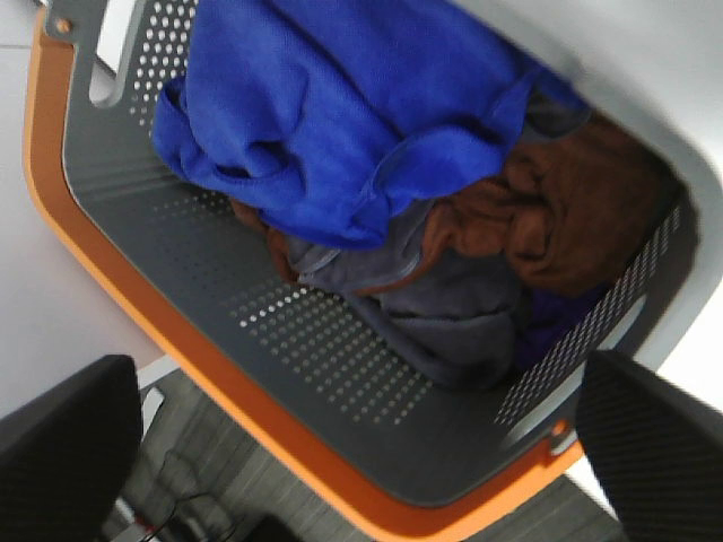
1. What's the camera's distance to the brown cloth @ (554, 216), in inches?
15.1 inches.
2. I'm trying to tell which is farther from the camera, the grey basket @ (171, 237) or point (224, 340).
The grey basket @ (171, 237).
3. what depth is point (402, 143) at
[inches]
13.8 inches.
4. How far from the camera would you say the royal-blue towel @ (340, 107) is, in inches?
15.0 inches.
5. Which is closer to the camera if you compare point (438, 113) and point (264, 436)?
Point (264, 436).
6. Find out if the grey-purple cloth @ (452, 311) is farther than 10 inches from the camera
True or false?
True.
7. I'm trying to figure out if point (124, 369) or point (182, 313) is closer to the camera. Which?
Point (124, 369).
